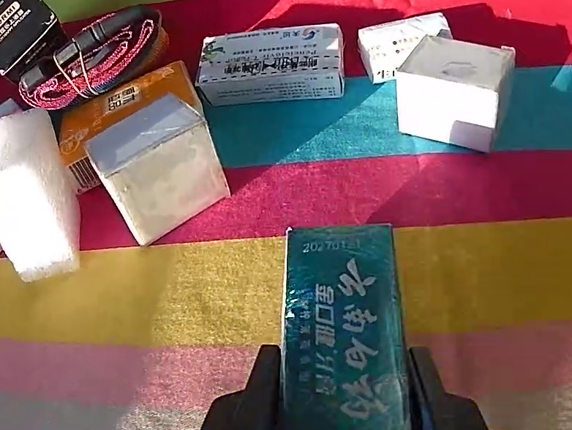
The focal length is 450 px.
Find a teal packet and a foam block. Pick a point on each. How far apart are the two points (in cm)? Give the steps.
Teal packet: pixel (341, 349), depth ≈ 10.4 cm
Foam block: pixel (24, 194), depth ≈ 13.3 cm
Difference in the image plane ≈ 12.2 cm
Depth difference = 13.3 - 10.4 = 2.9 cm
Distance = √(difference in the image plane² + depth difference²) = √(12.2² + 2.9²) = 12.5 cm
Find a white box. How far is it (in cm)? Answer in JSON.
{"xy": [456, 93], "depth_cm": 17.4}
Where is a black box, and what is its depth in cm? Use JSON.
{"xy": [12, 26], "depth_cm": 15.5}
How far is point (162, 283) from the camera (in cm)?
15.9
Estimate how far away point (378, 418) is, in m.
0.093
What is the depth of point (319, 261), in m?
0.122
